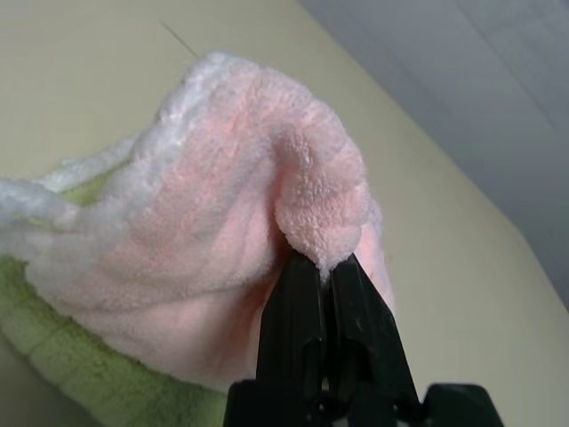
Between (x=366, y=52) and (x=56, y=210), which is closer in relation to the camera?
(x=56, y=210)

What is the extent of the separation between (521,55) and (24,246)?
46.61 inches

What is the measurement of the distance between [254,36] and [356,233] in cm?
46.6

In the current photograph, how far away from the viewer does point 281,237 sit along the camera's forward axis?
0.365ft

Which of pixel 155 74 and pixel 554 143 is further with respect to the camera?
pixel 554 143

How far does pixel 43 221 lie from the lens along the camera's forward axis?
0.101 metres

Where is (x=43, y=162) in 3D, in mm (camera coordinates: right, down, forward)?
(-121, -28, 175)

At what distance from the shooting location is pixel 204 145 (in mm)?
95

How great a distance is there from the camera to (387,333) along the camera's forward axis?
0.255 ft

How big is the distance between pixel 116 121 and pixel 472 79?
3.367ft

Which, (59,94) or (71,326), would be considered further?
(59,94)

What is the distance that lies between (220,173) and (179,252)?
0.99 inches

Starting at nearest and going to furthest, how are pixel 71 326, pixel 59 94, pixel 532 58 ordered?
pixel 71 326
pixel 59 94
pixel 532 58

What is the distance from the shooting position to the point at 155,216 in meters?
0.094

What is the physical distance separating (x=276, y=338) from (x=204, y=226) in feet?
0.130

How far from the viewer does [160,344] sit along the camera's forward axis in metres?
0.111

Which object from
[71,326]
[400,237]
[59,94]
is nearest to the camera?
[71,326]

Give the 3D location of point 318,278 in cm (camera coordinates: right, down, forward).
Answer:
(0.9, 1.7, 9.5)

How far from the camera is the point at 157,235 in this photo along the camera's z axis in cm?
9.6

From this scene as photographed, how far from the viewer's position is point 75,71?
226 mm

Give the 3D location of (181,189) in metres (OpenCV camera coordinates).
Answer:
(-0.028, -0.008, 0.095)

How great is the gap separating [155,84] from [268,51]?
0.262 metres

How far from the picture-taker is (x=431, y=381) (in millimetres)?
310
